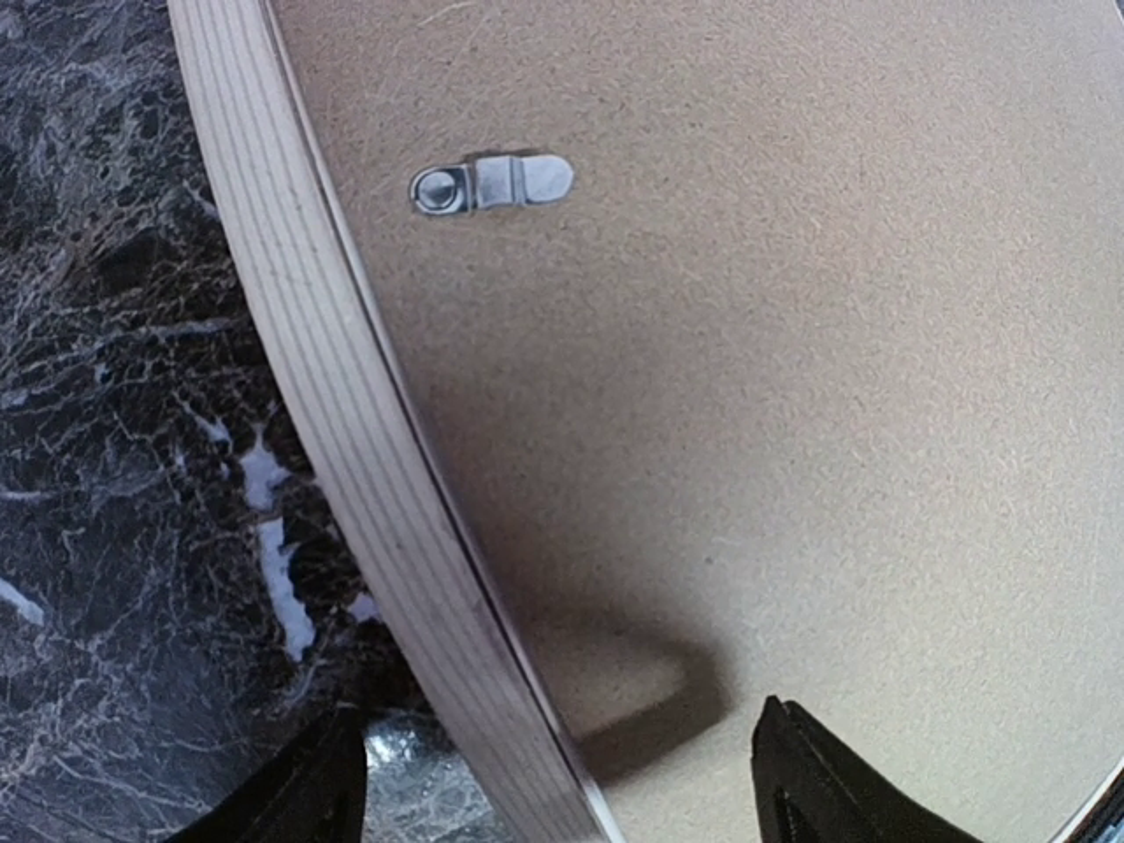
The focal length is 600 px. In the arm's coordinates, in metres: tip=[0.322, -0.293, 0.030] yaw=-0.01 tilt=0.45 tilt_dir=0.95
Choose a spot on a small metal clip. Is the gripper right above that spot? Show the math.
Small metal clip: pixel (485, 183)
Going straight down, the gripper lands at: (560, 742)
Error right in the picture ~ -0.010 m
Error up in the picture ~ 0.091 m
Picture right, in the arm's axes = (cos(yaw), sin(yaw)) = (cos(-0.01), sin(-0.01)) = (1.000, -0.010)
Picture up, in the arm's axes = (-sin(yaw), cos(yaw)) = (0.010, 1.000)
Move = error right * picture right + error up * picture up = -0.010 * (1.000, -0.010) + 0.091 * (0.010, 1.000) = (-0.009, 0.091) m
Goal = tip + move = (0.322, -0.293) + (-0.009, 0.091) = (0.313, -0.202) m
Length of the move = sqrt((-0.009)**2 + 0.091**2) = 0.091 m
Lined up (within 0.02 m)? 0.091 >= 0.02, so no
